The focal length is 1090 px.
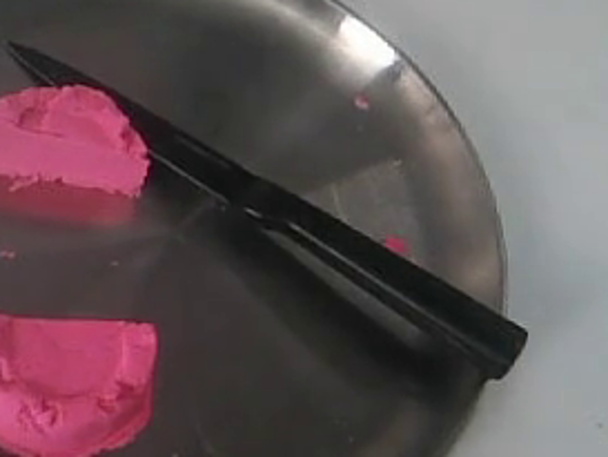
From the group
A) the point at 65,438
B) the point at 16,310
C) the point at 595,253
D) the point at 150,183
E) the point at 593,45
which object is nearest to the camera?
the point at 65,438

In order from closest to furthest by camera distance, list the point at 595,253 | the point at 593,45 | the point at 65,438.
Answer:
1. the point at 65,438
2. the point at 595,253
3. the point at 593,45

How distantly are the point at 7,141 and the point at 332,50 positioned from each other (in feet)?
0.505

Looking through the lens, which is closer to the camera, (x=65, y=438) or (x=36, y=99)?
(x=65, y=438)

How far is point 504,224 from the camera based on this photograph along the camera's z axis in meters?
0.477

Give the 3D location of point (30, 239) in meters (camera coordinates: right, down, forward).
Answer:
(-0.102, 0.004, 0.399)

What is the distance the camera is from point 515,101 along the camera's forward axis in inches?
20.25

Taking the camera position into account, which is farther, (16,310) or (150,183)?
(150,183)

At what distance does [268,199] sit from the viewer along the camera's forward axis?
424 millimetres

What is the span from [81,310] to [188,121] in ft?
0.326

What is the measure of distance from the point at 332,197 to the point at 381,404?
0.090 m

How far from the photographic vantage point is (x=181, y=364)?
395 mm

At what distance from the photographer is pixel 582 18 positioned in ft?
1.819

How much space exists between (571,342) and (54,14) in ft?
0.818

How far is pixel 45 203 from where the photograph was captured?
16.13 inches

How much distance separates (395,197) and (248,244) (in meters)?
0.068

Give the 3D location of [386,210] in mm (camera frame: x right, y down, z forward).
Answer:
(33, -7, 456)

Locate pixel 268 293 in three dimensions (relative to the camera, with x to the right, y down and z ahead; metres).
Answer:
(-0.014, 0.025, 0.421)

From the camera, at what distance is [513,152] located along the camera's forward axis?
499 millimetres

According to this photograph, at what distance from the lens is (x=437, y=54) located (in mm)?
514

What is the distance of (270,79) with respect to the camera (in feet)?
1.552

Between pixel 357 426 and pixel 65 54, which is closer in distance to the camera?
pixel 357 426

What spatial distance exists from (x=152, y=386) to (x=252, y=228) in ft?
0.265
